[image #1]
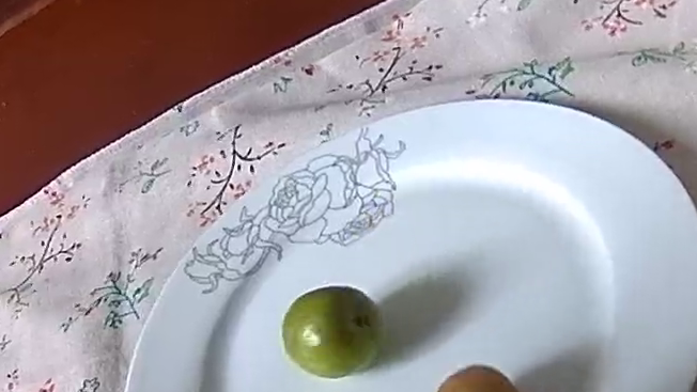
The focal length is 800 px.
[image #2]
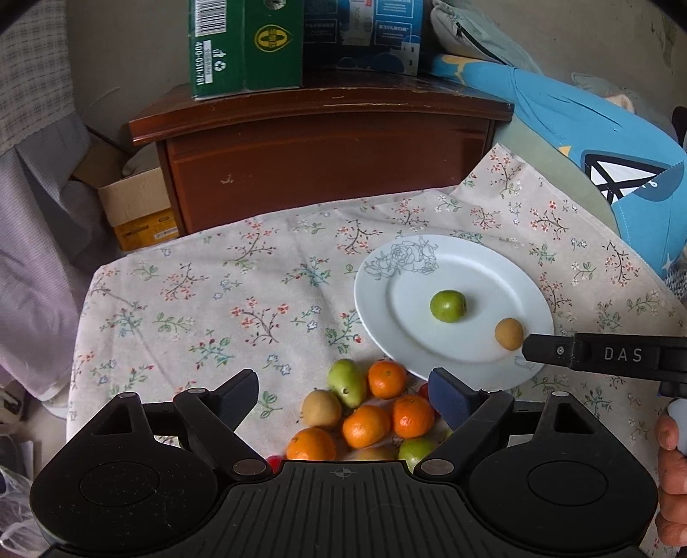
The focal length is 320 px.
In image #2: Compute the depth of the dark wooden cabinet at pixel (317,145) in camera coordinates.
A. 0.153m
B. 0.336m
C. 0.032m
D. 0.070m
B
